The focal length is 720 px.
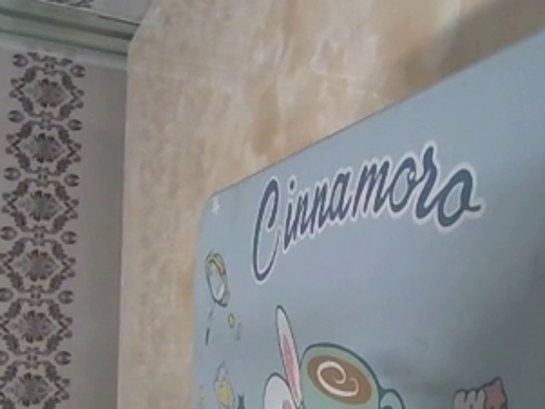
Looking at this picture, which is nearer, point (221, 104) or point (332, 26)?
point (332, 26)

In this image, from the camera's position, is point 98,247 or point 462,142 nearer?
point 462,142

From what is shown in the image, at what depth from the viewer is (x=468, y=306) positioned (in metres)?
0.096

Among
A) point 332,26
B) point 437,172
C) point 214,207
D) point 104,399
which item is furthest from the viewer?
point 104,399

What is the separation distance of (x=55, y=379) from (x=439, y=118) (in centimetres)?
66.2

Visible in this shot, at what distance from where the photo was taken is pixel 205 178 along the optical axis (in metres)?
0.469

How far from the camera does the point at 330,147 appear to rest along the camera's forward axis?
0.141 meters

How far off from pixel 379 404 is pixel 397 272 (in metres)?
0.022

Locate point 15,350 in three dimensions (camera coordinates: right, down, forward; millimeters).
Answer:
(-243, 139, 693)

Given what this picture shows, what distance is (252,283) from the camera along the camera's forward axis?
0.169 metres

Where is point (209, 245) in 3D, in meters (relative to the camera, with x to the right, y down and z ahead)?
(-0.017, 0.012, 0.200)

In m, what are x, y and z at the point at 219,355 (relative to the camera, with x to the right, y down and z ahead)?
(-0.013, 0.039, 0.184)

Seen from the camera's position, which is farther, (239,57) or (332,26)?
(239,57)

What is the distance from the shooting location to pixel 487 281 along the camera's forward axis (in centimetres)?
9.3

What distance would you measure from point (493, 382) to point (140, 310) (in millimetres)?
535

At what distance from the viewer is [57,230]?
735 mm

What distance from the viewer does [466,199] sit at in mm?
99

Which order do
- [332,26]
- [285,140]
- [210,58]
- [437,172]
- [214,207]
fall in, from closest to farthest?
[437,172], [214,207], [332,26], [285,140], [210,58]

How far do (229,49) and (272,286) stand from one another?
1.021 ft

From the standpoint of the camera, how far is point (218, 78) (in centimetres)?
46.2

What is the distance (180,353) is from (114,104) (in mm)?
380

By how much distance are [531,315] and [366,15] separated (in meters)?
0.224

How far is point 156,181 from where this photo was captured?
586mm
